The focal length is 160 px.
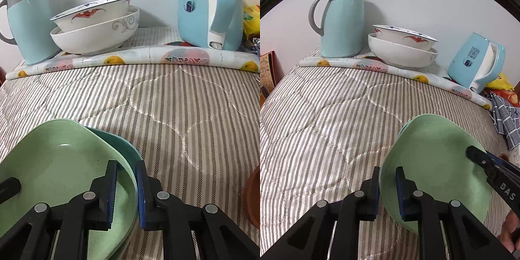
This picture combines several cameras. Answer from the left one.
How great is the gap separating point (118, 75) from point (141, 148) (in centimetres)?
14.0

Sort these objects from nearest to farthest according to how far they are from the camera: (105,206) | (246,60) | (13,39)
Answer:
(105,206), (246,60), (13,39)

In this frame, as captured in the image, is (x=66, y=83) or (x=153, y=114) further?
(x=66, y=83)

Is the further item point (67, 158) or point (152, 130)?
point (152, 130)

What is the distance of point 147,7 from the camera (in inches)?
12.30

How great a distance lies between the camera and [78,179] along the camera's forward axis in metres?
0.144

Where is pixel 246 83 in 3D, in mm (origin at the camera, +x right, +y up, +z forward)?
(196, 76, 202)

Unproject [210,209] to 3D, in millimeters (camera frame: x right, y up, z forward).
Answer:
(40, -40, 64)

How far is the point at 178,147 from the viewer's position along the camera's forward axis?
17.0 centimetres

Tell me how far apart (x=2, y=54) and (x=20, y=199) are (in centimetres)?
66.9

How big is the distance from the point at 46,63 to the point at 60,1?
0.711 feet

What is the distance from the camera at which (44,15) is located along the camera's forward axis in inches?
10.39

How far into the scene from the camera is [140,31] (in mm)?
340

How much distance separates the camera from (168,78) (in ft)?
0.752

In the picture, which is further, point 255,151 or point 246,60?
point 246,60

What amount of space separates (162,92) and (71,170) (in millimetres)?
159

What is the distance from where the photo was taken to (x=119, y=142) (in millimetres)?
137

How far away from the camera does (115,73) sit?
25.7 centimetres

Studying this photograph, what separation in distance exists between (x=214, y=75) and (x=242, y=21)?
0.153 meters

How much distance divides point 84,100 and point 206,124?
178 millimetres

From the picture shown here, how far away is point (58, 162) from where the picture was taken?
155mm

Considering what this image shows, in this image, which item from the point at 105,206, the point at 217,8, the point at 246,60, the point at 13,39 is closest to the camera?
the point at 105,206

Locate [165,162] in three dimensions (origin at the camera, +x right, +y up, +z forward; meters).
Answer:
(0.038, -0.035, 0.163)
